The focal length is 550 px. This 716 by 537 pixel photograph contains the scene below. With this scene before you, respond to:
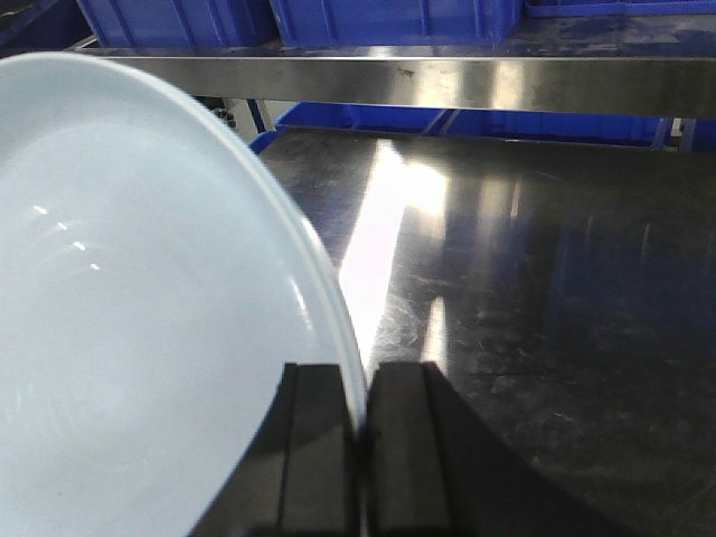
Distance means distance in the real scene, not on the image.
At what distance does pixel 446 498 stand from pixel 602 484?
30.5 centimetres

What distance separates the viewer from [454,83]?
0.641 meters

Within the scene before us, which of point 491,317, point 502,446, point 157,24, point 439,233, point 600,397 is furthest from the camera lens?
point 157,24

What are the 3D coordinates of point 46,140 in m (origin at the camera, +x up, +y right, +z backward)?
(0.033, -0.094, -0.169)

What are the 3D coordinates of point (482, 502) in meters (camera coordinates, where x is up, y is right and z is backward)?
(-0.032, 0.016, -0.070)

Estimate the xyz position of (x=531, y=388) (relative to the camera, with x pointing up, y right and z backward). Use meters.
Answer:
(-0.096, 0.120, -0.387)

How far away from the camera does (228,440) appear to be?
15.3cm

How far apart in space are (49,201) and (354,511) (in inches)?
5.75

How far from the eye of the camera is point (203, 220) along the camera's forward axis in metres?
0.154

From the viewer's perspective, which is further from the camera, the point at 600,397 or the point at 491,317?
the point at 491,317

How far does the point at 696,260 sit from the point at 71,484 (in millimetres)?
453

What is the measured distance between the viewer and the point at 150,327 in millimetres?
168

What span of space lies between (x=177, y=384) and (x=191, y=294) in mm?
27

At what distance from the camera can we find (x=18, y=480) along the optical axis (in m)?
0.160

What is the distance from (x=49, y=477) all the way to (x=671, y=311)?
15.94 inches

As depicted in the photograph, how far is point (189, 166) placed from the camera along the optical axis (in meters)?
0.148

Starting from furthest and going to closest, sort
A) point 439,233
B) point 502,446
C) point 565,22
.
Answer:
point 565,22 → point 439,233 → point 502,446

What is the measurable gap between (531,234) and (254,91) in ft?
1.625

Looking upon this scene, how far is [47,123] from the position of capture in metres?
0.165

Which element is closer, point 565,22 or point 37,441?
point 37,441

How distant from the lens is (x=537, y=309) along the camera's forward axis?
1.443 feet

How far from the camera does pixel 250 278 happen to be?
150 millimetres
